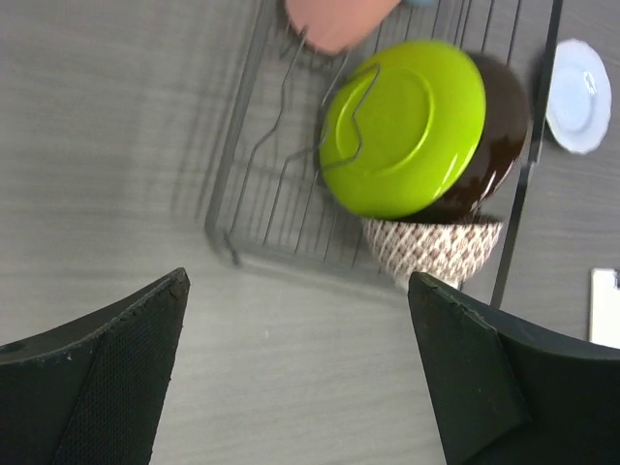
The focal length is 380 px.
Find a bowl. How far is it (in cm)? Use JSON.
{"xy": [449, 252], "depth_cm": 27.2}
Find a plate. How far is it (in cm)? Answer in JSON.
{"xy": [579, 94], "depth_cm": 52.4}
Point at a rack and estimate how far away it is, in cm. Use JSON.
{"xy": [274, 210], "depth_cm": 34.9}
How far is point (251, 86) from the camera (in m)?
0.34
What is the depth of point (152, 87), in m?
0.31
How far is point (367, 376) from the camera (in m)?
0.40
